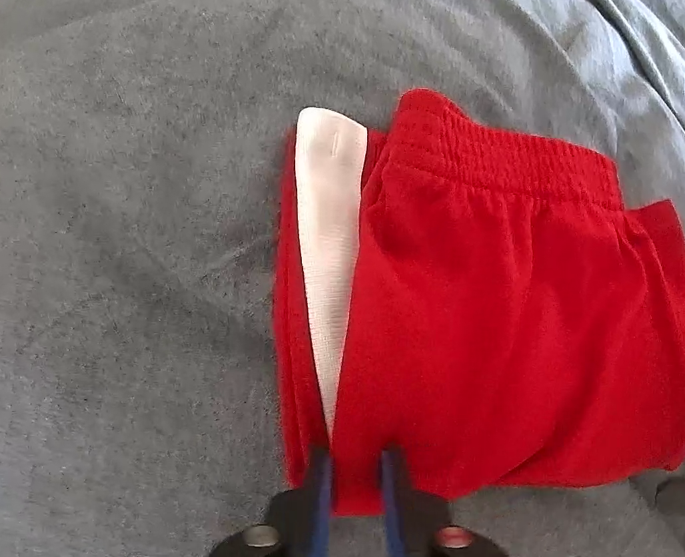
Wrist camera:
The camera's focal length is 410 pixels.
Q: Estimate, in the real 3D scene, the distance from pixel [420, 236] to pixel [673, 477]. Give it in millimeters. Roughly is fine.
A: It's about 184 mm.
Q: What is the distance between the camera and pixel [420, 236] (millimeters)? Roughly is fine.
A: Roughly 131 mm from the viewpoint.
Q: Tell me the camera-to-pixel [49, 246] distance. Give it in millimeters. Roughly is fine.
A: Estimated at 110 mm.
